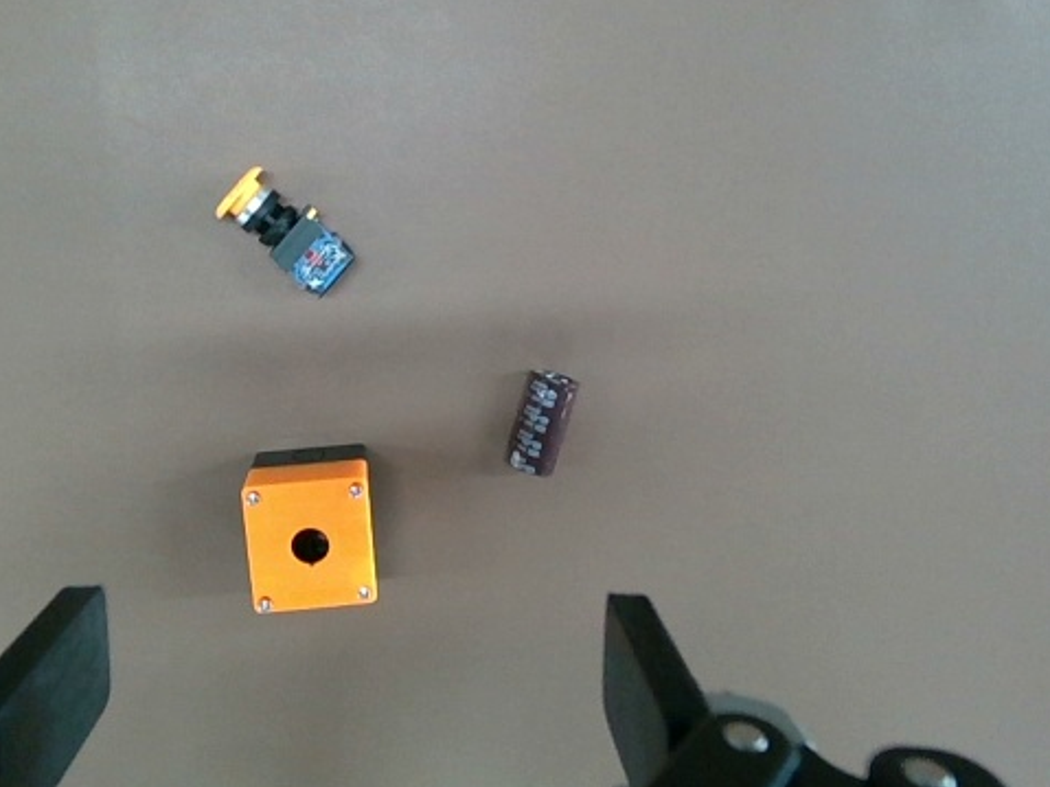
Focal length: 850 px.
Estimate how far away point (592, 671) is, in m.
0.581
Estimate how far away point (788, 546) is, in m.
0.575
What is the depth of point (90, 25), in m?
0.489
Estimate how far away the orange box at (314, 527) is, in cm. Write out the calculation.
Physical size: about 7.1 cm
Edges: (246, 534), (371, 523)
Size in the image = sqrt((371 - 246)^2 + (534 - 523)^2) = 125 px
Depth = focal length * physical size / size in the image = 850 * 7.1 / 125 = 48.3 cm
